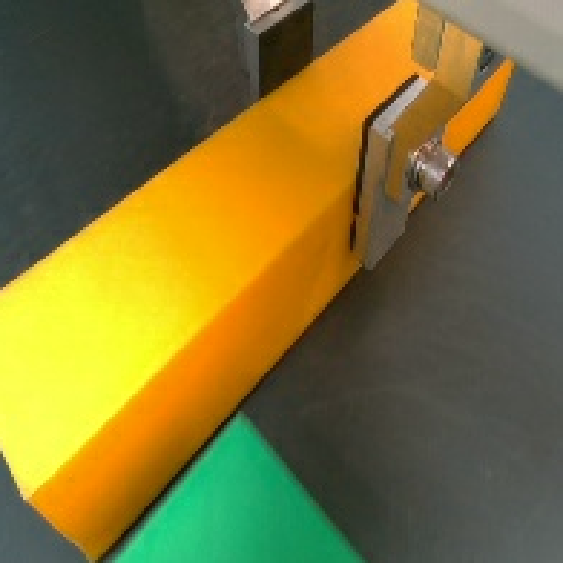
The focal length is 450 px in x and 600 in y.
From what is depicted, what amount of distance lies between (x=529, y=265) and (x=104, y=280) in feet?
0.451

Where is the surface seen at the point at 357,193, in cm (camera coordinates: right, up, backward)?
(2.0, 1.8, -12.0)

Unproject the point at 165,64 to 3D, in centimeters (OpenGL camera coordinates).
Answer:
(-4.3, 6.1, -16.8)

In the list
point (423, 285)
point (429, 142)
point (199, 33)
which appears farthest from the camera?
point (199, 33)

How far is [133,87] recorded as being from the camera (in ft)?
0.531

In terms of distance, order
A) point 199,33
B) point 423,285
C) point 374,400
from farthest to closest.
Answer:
1. point 199,33
2. point 423,285
3. point 374,400

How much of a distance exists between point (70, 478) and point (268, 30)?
0.316 ft

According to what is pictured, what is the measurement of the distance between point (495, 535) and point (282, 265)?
7.4cm

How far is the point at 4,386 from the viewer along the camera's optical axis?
8.8 cm

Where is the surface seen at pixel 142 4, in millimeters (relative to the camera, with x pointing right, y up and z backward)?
(-51, 76, -164)

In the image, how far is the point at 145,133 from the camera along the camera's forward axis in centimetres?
16.4

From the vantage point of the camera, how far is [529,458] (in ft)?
0.396

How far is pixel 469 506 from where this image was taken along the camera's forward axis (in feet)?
0.377

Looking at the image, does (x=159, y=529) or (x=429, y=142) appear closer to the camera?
(x=159, y=529)

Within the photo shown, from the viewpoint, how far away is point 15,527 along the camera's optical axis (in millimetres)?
116

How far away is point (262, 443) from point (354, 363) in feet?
0.171

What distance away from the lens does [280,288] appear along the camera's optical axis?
0.372ft

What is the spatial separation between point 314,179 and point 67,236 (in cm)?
8.6

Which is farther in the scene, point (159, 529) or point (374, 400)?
point (374, 400)

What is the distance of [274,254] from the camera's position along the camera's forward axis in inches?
4.17

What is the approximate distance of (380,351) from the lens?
13.9 cm

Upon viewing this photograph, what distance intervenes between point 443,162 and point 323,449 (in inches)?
2.56

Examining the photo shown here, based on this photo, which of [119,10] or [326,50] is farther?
[326,50]
